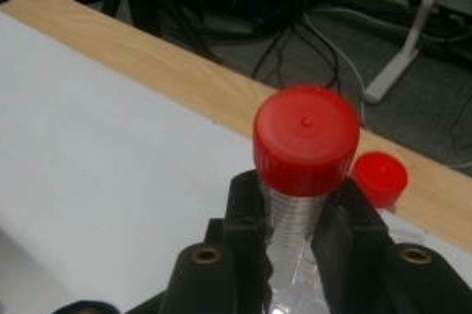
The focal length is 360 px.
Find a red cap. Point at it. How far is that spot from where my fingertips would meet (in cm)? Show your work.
Where the fingertips would meet: pixel (282, 202), depth ≈ 11.2 cm
Red cap: pixel (306, 122), depth ≈ 5.7 cm
Ahead = object depth - fingertip depth = 5.7 - 11.2 = -5.5 cm
Right of the fingertips ≈ -0.1 cm
Down from the fingertips ≈ -1.6 cm
Distance = √(ahead² + right² + down²) = √((-5.5)² + (-0.1)² + (-1.6)²) = 5.7 cm
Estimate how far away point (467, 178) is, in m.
0.326
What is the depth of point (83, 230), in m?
0.256
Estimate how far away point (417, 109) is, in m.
1.319
